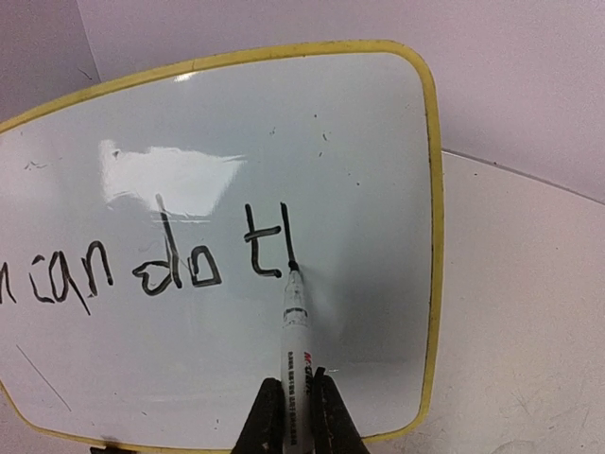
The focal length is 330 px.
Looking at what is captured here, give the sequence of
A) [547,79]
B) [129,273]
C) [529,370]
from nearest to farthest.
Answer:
[129,273] < [529,370] < [547,79]

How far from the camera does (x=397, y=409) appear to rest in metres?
0.151

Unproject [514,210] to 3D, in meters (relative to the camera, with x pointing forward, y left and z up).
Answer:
(0.325, -0.259, 0.021)

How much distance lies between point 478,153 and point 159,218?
454 mm

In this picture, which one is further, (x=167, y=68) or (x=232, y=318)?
(x=232, y=318)

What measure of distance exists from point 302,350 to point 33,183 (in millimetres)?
141

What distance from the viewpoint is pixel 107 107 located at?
113 mm

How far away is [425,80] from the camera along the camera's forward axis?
4.42 inches

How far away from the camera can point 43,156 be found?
0.382 feet

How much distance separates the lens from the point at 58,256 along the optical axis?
5.03 inches

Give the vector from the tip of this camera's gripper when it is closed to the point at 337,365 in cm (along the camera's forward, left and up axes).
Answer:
(4.9, -1.7, -1.3)

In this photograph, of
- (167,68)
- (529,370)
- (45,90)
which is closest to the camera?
(167,68)

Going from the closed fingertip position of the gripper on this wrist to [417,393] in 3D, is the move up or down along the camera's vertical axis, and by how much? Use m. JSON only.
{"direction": "down", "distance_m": 0.036}

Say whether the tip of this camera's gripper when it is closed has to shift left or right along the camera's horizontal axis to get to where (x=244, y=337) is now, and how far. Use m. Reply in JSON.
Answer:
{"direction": "left", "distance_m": 0.025}

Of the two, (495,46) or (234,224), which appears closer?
(234,224)

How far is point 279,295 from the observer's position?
134 millimetres

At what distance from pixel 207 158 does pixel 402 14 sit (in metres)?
0.368

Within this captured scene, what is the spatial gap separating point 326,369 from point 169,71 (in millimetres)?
146

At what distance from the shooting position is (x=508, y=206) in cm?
32.9

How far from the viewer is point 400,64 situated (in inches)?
4.38

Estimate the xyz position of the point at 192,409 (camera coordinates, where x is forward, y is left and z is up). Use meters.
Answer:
(0.151, 0.055, -0.097)

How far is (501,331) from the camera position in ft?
0.753

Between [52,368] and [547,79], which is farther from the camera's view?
[547,79]

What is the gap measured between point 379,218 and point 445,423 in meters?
0.171

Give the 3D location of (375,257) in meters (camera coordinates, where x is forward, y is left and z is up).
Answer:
(0.130, -0.033, -0.012)

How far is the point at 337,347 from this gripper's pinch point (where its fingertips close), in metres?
0.049

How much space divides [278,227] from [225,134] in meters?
0.041
